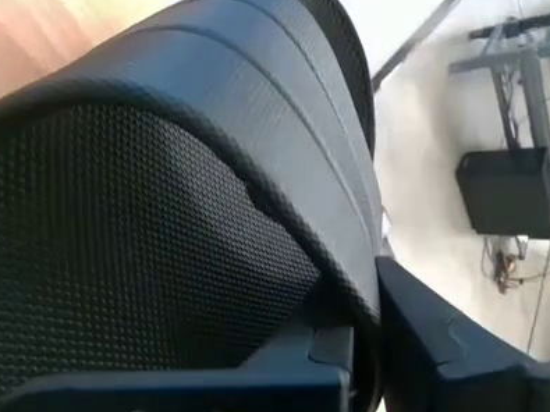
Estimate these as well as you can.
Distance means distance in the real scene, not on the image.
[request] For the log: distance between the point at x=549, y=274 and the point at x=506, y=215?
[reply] 129.1 cm.
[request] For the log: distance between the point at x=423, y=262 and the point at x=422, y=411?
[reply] 266.7 cm.
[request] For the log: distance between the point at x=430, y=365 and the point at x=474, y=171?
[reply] 330.8 cm.
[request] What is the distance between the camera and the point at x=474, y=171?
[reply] 304.7 cm.
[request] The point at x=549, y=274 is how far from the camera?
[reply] 398.8 cm.
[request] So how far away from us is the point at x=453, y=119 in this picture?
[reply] 291.2 cm.
